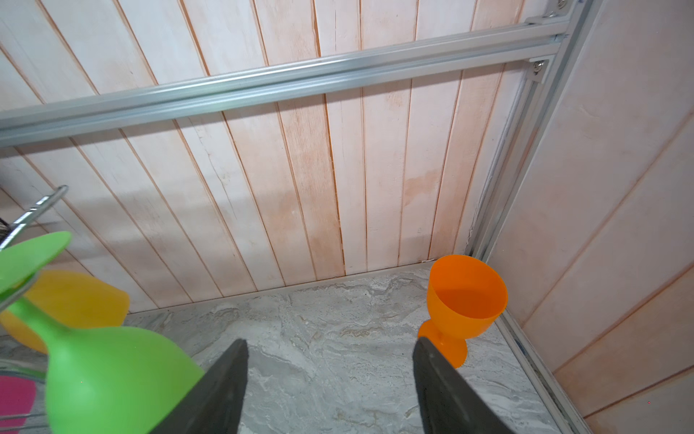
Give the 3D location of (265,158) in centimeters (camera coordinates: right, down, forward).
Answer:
(-10.0, -7.9, 37.5)

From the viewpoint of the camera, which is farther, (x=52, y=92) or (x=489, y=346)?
(x=489, y=346)

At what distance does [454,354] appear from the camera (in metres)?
0.38

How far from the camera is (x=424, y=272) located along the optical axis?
50.2 centimetres

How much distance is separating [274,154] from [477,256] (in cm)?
44.2

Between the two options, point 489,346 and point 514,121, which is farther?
point 489,346

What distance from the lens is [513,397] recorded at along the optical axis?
340mm

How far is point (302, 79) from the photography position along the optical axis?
0.28m

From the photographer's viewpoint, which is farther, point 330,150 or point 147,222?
point 147,222

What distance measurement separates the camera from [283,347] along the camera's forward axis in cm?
43.0

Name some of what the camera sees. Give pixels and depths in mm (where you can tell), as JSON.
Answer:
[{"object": "table", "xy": [319, 330], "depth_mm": 443}, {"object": "orange glass", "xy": [465, 300]}]

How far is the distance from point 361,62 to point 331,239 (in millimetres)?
301

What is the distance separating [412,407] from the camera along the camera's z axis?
0.35m

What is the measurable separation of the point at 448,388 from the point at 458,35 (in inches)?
13.19

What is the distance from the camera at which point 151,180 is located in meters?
0.38

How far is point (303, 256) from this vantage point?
50.2 centimetres

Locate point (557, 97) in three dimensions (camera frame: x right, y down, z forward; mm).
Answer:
(294, -139, 313)

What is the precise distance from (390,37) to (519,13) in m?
0.15
